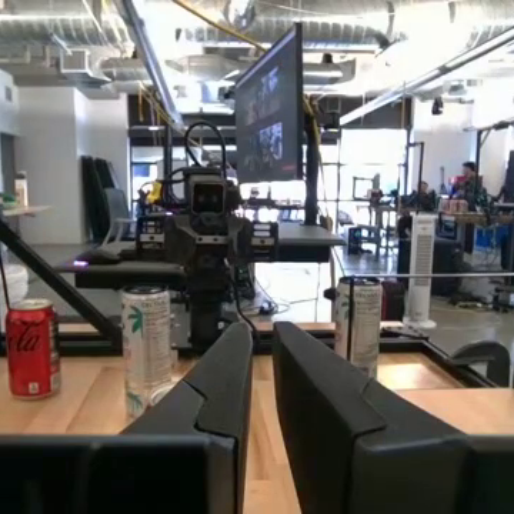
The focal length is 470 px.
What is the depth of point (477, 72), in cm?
501.1
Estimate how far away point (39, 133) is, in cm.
512.9
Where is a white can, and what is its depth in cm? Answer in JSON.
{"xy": [357, 336], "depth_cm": 53.4}
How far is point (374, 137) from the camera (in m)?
5.16
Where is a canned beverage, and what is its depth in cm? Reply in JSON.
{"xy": [33, 357], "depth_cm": 58.4}
